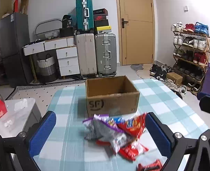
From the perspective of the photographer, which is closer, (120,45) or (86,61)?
(86,61)

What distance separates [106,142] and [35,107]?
64.5 cm

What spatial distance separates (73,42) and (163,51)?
2.13 metres

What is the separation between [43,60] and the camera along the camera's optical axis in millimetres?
1624

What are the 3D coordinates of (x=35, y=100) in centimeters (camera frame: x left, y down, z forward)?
(100.1, 22.3, 131.4)

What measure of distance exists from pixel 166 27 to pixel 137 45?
91.8cm

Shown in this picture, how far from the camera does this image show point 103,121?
278mm

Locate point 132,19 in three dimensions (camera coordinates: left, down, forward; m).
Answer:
(-0.682, -1.550, 2.120)

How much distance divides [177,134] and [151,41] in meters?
2.93

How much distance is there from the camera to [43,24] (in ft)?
5.60

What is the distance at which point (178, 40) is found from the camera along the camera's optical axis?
1.36 m

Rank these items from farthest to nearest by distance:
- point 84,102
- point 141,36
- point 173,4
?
point 141,36, point 173,4, point 84,102

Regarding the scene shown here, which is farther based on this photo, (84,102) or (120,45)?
(120,45)

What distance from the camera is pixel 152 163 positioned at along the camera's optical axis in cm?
22.8

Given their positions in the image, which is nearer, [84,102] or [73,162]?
[73,162]

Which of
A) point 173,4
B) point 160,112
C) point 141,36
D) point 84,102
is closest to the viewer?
point 160,112

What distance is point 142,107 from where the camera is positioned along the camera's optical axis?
46.9 cm

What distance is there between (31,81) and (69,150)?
82.59 inches

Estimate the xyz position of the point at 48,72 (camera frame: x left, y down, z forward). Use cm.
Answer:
(103.0, -22.4, 175.4)

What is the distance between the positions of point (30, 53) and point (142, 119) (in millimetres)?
1983

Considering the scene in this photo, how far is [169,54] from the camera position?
6.820 feet

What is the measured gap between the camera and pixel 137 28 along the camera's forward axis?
88.20 inches

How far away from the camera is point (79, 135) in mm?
341
